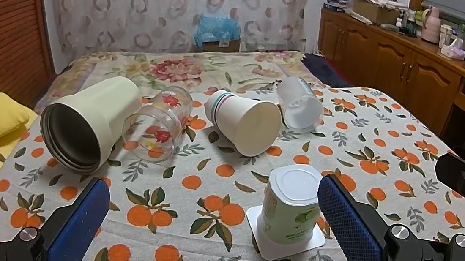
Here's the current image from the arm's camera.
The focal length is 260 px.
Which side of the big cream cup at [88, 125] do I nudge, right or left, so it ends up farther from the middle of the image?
Right

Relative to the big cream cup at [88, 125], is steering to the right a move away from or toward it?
Away from

